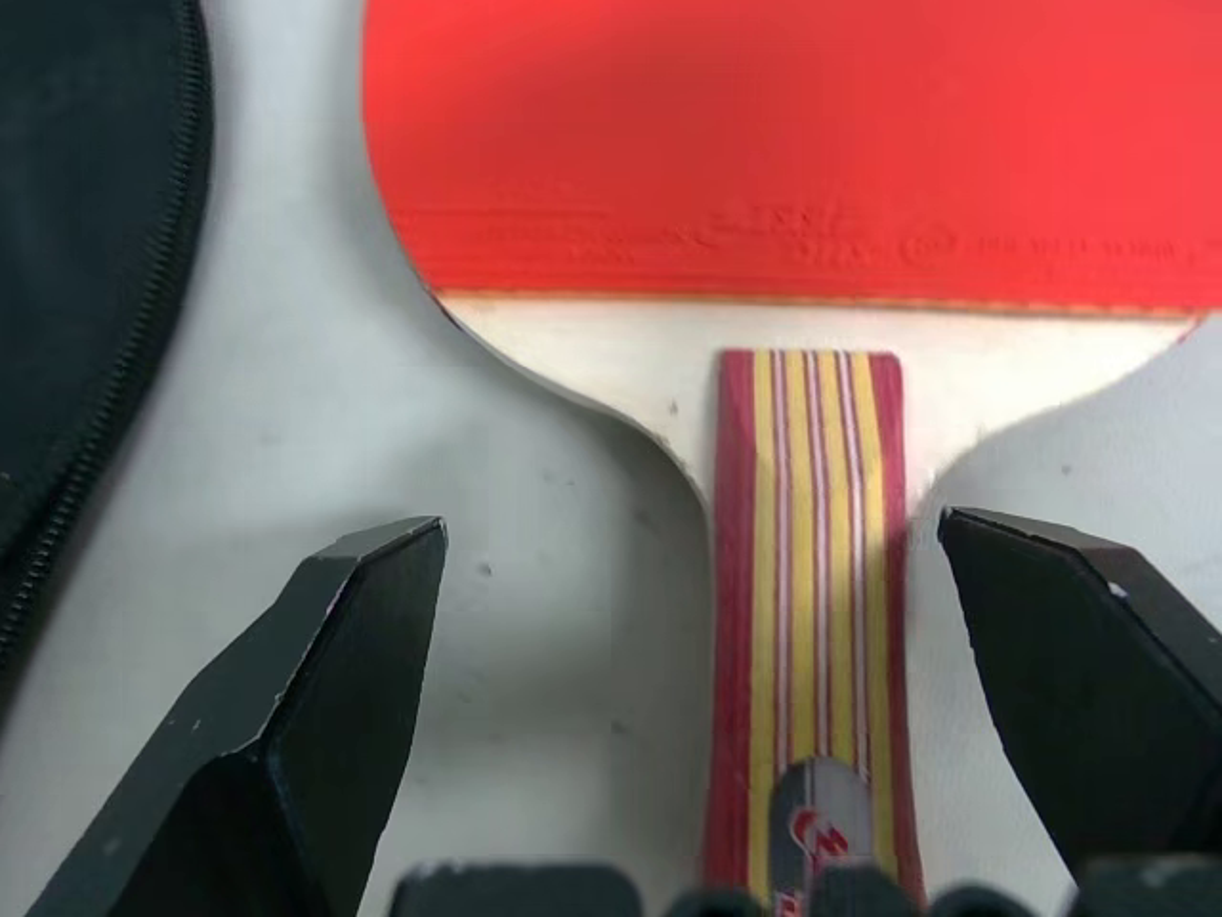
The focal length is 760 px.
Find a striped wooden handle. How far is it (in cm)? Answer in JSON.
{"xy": [812, 788], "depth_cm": 8.9}
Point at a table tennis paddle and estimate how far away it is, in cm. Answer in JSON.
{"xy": [673, 201], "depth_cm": 11.8}
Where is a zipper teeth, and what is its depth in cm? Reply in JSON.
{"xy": [167, 262], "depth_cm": 13.0}
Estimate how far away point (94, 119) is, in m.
0.14
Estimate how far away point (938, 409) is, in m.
0.11
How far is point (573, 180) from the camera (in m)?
0.12
